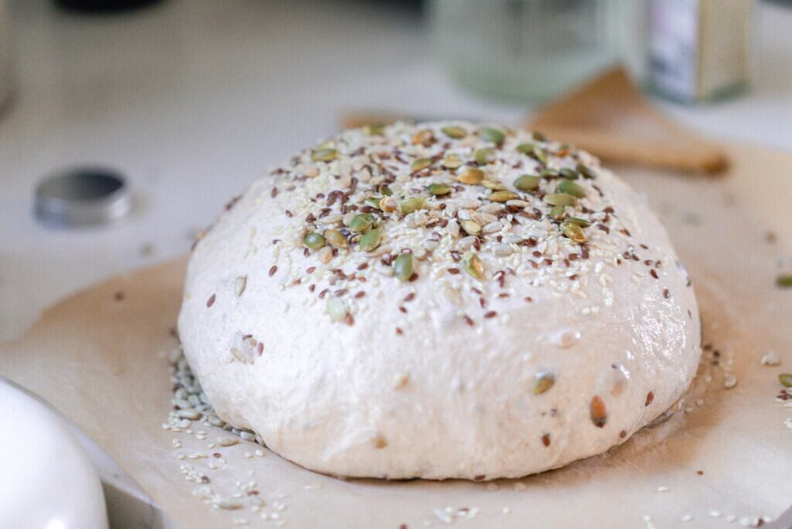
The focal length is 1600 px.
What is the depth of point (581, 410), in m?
0.629
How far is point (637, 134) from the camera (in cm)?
87.7
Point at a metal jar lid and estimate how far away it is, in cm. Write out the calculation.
Position in the image: (83, 197)
Edges: (35, 202), (129, 193)
Apparent size = √((129 − 35)² + (202 − 193)²) = 94 px
Actual size ≈ 4.9 cm
Depth = focal length × actual size / apparent size = 1600 × 4.9 / 94 = 83.4 cm
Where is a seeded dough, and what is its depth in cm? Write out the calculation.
Position in the image: (448, 324)
Edges: (183, 304), (698, 312)
Apparent size = √((698 − 183)² + (312 − 304)²) = 515 px
Actual size ≈ 20.7 cm
Depth = focal length × actual size / apparent size = 1600 × 20.7 / 515 = 64.3 cm
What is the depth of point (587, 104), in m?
0.898
